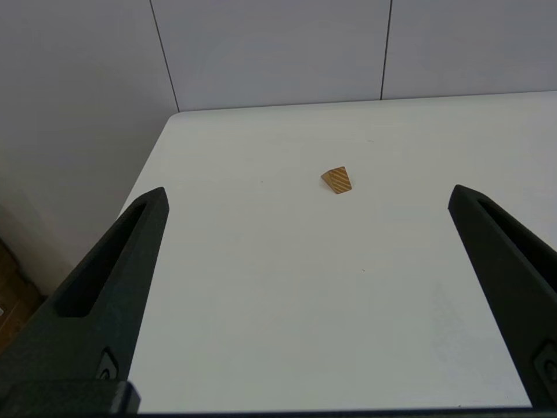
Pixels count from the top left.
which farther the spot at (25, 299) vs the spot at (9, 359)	The spot at (25, 299).
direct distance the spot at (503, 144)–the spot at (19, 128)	95 cm.
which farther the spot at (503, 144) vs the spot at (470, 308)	The spot at (503, 144).
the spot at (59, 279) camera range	119 cm.
